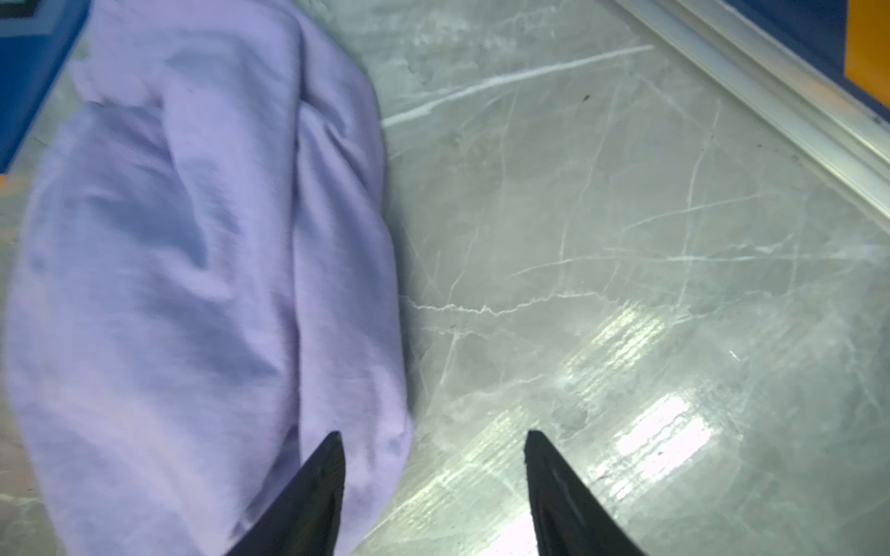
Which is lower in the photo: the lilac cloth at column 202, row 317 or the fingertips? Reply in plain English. The fingertips are lower in the photo.
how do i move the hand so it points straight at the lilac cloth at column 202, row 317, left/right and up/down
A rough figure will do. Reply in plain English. Jog 10 cm to the left and 1 cm up.
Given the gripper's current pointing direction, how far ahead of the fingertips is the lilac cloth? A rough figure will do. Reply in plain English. It's 5 cm.
